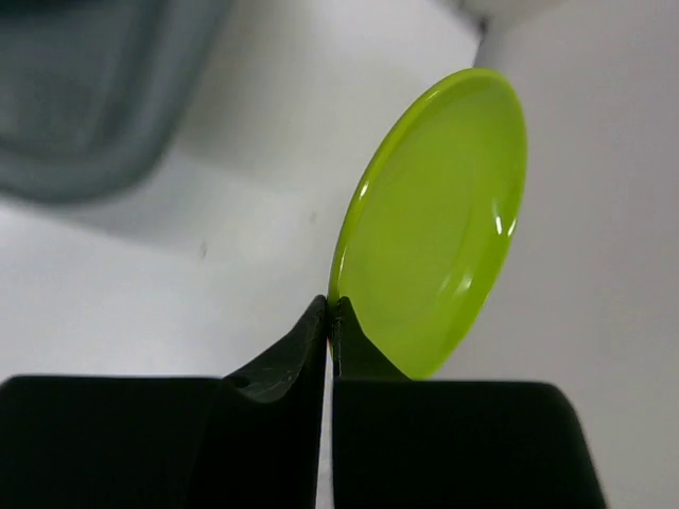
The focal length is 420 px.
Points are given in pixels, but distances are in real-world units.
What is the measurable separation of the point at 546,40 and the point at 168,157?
0.436m

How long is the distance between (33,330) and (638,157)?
19.21 inches

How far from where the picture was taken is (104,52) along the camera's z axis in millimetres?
304

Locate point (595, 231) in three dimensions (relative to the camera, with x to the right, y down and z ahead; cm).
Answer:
(21.2, -1.7, 35.5)

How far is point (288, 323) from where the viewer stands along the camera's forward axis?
0.395m

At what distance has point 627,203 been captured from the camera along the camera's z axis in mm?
341

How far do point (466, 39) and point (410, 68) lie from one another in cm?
11.0

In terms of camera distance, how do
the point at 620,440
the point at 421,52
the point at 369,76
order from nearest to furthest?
the point at 620,440
the point at 369,76
the point at 421,52

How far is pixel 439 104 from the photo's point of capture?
167 mm

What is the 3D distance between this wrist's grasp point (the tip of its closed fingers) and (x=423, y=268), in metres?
0.080

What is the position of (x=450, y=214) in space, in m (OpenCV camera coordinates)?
(0.052, -0.019, 0.215)

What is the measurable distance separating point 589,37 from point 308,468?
0.512 metres

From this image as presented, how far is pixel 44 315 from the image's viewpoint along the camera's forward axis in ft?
0.962

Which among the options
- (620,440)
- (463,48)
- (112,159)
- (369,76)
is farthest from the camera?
(463,48)

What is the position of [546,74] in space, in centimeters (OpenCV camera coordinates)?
(22.1, -19.7, 46.0)

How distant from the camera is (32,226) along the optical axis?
289 mm

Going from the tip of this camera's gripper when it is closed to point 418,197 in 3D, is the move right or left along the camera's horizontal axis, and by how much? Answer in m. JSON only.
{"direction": "right", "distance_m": 0.038}

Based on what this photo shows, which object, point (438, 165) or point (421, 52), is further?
point (421, 52)

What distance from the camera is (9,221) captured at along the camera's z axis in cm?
28.2

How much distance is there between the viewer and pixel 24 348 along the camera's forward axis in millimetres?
288

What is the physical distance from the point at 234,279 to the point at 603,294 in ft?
1.009

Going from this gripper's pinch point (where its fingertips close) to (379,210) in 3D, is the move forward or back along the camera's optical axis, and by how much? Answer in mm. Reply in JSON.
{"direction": "forward", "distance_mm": 27}

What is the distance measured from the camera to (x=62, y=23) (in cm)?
29.0

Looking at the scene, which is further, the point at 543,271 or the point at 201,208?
the point at 543,271

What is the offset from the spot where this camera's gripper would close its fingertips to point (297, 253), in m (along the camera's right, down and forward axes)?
(-0.043, -0.017, 0.249)

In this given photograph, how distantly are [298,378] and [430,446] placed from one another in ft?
0.161
